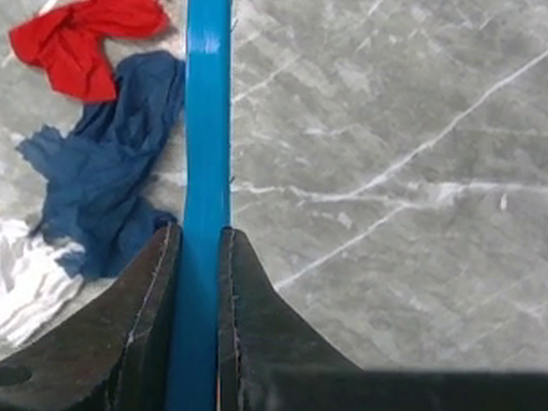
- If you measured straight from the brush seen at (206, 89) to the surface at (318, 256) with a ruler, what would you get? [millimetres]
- 250 millimetres
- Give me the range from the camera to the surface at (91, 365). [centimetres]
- 8.0 centimetres
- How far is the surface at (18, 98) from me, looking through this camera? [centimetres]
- 37.9 centimetres
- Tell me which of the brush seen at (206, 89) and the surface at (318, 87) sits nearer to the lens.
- The brush seen at (206, 89)
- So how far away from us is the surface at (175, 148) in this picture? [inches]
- 15.0 inches
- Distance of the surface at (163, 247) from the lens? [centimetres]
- 13.1 centimetres
